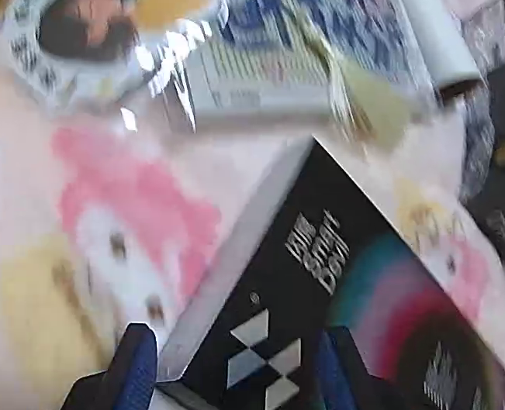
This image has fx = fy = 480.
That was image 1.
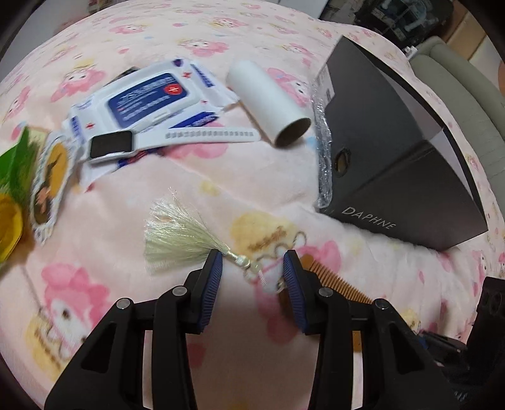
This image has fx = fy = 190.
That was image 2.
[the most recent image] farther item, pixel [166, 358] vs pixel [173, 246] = pixel [173, 246]
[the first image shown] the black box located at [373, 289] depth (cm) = 14.6
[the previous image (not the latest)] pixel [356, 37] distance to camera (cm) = 22.2
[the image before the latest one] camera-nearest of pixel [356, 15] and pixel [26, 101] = pixel [26, 101]
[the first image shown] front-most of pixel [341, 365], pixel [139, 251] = pixel [341, 365]
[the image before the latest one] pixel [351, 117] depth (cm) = 21.3
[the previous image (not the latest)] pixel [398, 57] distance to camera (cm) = 24.1
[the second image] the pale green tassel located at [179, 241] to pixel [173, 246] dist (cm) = 0.6
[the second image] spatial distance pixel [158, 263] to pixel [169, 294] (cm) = 5.4
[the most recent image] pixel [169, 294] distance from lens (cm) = 7.7
